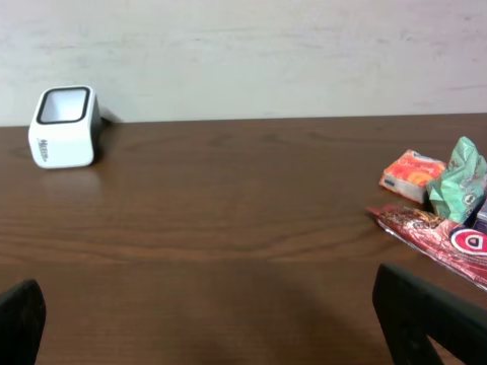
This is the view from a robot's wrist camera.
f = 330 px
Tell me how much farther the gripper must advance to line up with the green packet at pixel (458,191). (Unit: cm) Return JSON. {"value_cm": 22.6}
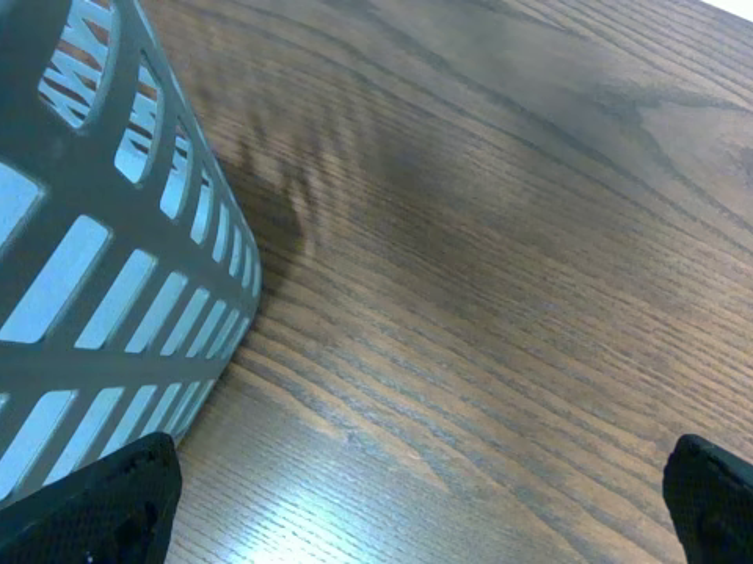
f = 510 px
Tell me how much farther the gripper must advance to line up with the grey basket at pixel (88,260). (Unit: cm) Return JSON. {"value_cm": 2.0}
